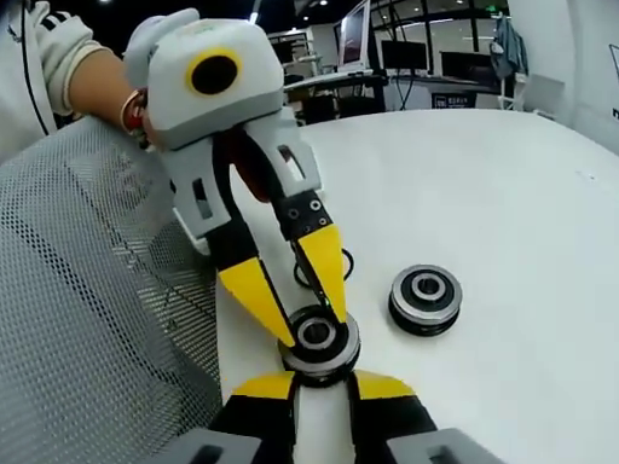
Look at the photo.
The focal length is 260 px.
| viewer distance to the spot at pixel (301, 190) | 13.2 cm |
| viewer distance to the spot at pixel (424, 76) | 199.5 cm |
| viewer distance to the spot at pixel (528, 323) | 11.0 cm |
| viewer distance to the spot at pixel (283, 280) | 18.3 cm |
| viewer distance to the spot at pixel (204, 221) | 12.3 cm |
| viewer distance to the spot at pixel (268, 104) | 13.6 cm |
